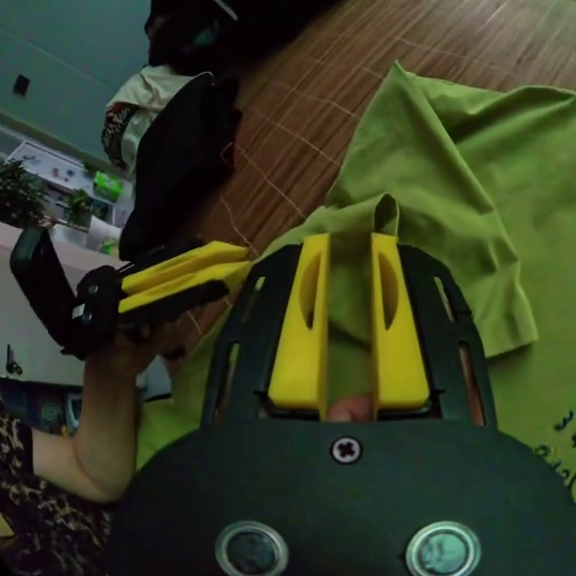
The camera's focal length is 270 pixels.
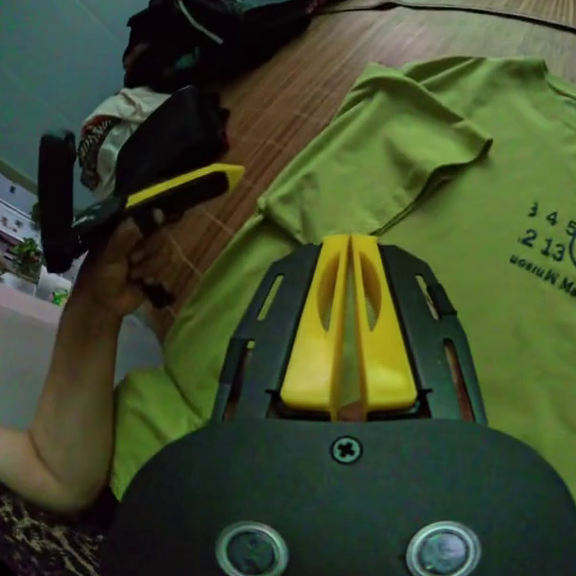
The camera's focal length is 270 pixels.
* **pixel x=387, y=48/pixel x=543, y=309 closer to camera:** pixel x=543, y=309
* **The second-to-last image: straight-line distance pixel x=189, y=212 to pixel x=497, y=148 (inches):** 17
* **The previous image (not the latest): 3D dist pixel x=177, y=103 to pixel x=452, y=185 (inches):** 20
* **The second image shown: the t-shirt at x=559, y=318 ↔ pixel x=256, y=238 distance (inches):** 12
